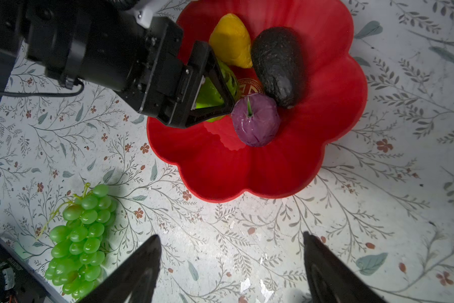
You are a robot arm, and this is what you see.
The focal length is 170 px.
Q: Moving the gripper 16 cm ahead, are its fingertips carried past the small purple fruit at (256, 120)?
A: yep
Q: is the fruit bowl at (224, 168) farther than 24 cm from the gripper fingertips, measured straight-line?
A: nope
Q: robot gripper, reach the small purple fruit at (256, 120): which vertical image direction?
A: up
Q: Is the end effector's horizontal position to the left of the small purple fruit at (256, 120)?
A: yep
